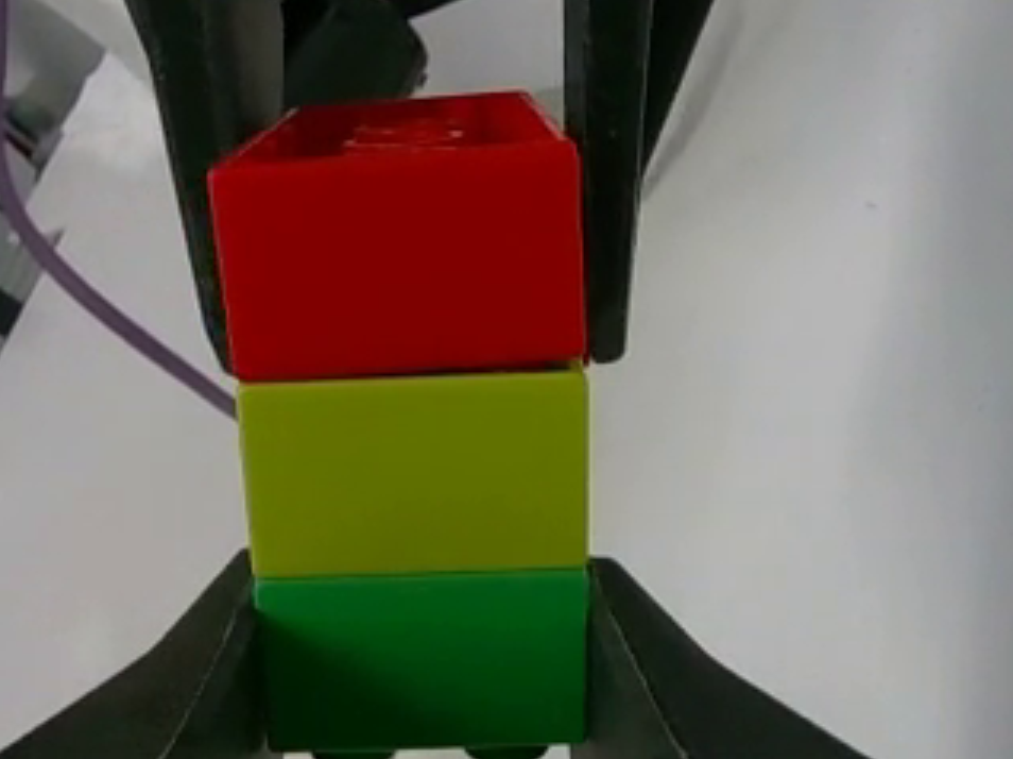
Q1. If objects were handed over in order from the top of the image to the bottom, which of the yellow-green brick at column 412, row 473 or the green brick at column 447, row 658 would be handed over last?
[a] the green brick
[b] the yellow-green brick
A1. a

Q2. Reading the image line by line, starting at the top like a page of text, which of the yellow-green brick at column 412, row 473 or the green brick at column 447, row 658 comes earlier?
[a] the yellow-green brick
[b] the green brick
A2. a

